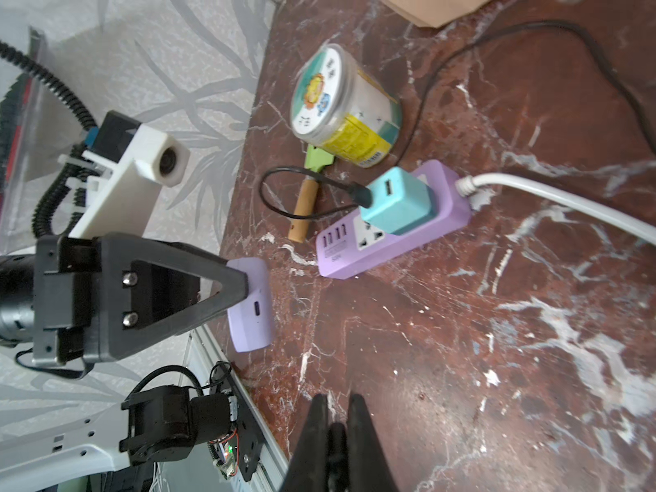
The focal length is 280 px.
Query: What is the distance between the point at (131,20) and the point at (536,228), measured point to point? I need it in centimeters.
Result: 72.4 centimeters
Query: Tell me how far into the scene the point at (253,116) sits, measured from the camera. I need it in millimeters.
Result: 611 millimeters
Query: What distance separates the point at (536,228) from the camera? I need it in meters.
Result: 0.186 meters
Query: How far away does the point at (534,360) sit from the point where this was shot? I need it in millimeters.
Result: 176 millimeters
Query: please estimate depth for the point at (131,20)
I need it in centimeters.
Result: 52.9 centimeters
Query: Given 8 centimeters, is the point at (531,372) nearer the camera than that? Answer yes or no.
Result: no
